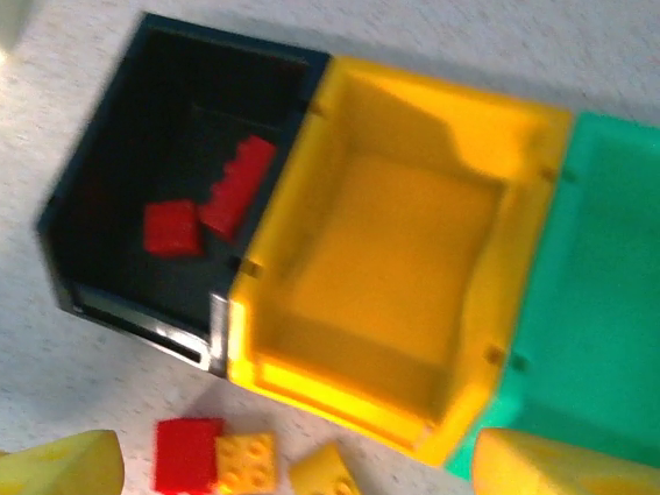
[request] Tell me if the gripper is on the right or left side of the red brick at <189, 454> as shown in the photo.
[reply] Right.
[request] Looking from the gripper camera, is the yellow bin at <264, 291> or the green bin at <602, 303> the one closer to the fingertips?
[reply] The yellow bin.
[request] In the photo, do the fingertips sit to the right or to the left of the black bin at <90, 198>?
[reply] Right.
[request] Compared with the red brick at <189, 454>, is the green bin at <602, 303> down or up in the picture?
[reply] Up.
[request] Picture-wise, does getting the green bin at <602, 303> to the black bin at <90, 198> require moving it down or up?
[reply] Up.
